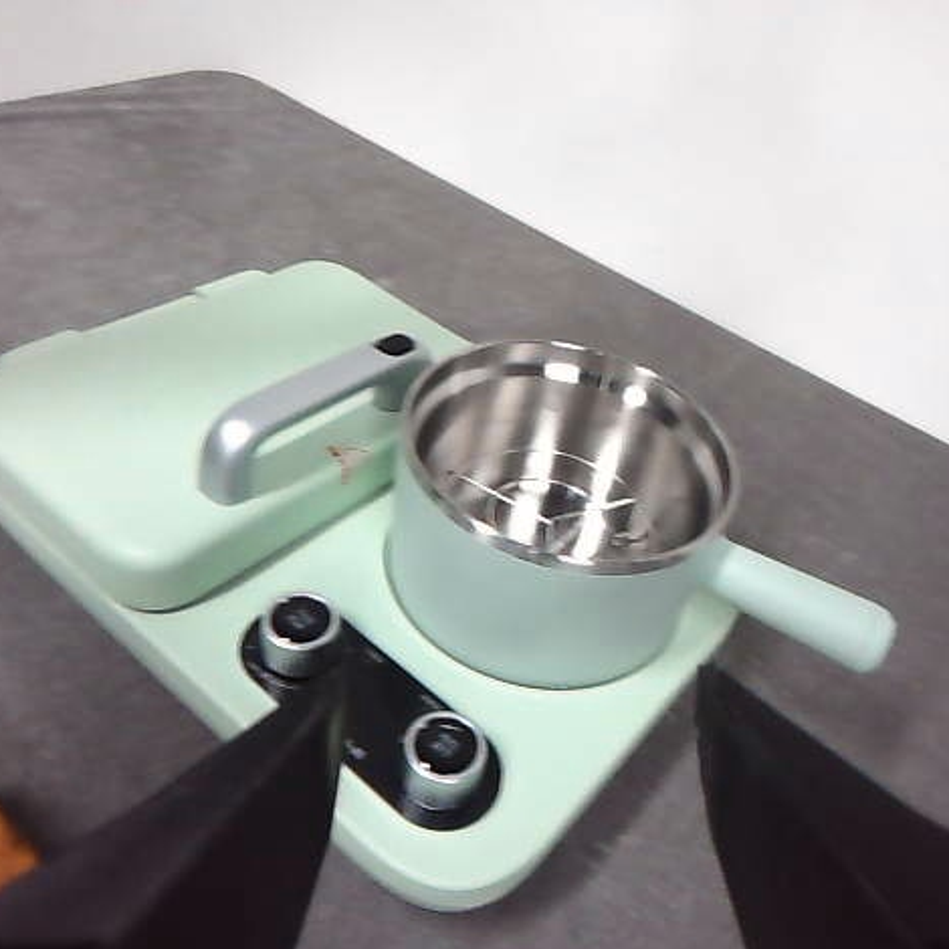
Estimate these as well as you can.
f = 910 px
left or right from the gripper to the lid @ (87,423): Left
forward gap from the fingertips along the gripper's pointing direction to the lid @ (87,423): 31.6 centimetres
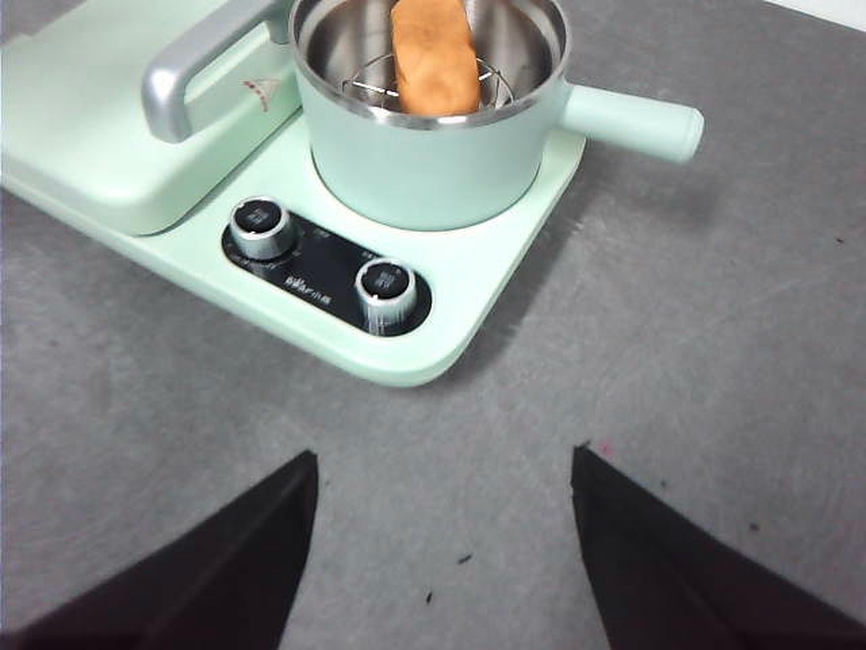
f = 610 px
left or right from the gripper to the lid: Left
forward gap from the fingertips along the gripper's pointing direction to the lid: 26.2 centimetres
